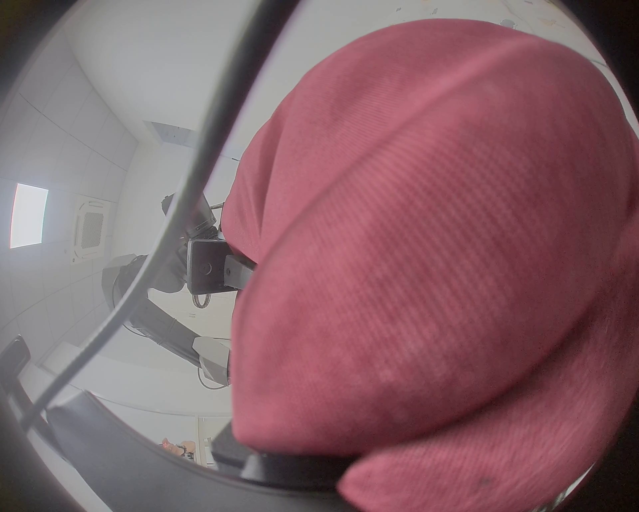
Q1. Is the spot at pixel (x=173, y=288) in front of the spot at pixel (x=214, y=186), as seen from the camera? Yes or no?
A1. Yes.

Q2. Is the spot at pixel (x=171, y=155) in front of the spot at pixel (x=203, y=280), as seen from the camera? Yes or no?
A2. No.

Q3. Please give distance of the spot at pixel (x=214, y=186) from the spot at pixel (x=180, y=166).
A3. Around 0.78 m.

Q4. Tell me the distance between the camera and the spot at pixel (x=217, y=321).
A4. Around 2.68 m.

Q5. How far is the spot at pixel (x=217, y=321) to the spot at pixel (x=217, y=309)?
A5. Around 0.23 m.

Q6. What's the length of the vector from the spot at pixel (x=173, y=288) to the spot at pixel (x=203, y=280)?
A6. Around 0.14 m.

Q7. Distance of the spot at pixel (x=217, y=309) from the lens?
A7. Around 2.68 m.

